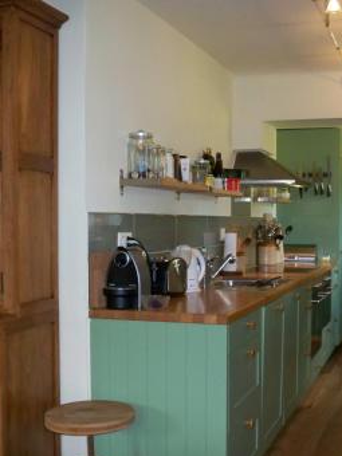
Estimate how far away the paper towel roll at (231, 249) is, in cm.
455.9
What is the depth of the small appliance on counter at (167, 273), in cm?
326.3
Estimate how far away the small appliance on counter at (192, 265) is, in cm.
356.4
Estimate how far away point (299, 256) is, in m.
6.01
